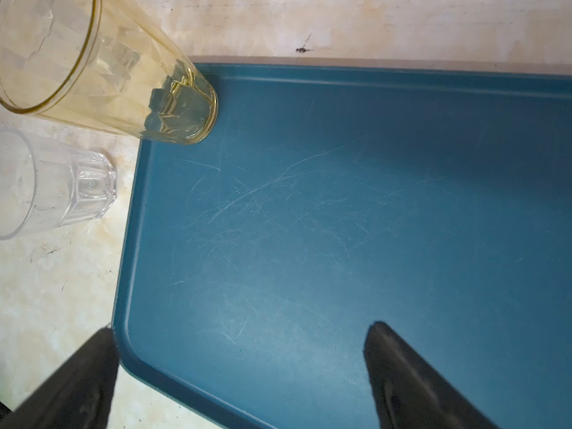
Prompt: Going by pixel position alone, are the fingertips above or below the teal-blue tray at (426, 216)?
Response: below

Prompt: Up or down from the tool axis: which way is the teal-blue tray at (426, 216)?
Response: down

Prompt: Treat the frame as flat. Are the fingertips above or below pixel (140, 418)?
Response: above

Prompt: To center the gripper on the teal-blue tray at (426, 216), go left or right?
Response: right

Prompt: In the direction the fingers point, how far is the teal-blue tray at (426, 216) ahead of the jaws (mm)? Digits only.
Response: 108

